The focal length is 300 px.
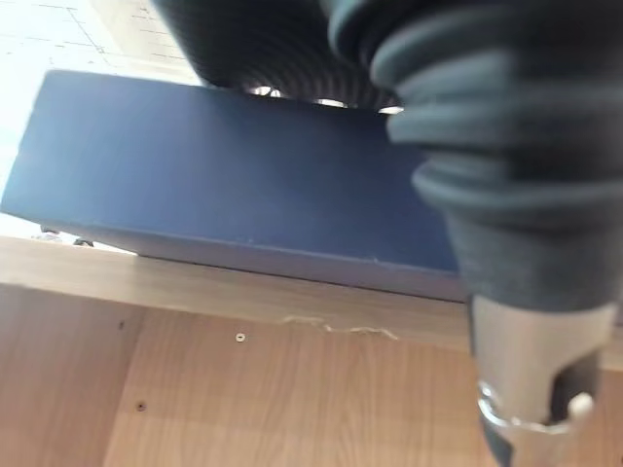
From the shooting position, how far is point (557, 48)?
43mm

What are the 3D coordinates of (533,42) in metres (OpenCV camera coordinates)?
(0.031, -0.030, 0.043)

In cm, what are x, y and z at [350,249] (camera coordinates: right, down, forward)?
(0.9, 0.0, 7.9)

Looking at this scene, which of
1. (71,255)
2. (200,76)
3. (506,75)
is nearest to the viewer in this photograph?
(506,75)

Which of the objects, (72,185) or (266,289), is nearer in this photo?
(72,185)

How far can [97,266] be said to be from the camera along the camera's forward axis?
0.134 m

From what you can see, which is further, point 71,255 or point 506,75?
point 71,255

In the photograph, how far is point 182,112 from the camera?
0.086 meters

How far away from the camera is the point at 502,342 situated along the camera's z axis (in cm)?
6.2

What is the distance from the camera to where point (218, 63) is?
0.276 feet

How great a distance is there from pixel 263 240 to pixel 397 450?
1.111 ft

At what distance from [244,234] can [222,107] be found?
0.038 m

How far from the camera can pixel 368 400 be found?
331 millimetres

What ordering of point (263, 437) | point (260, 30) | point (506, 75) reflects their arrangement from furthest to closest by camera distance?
point (263, 437)
point (260, 30)
point (506, 75)

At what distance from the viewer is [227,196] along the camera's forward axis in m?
0.082

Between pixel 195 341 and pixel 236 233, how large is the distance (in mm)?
297

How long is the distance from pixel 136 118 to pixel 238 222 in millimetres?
42

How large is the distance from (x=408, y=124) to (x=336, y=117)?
0.112 feet

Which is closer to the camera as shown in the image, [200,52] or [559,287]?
[559,287]

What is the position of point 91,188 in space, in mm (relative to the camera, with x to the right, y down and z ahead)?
(-60, -17, 82)

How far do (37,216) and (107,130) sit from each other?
2.9cm

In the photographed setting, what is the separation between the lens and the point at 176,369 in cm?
32.6

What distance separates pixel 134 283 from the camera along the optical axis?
0.134 metres
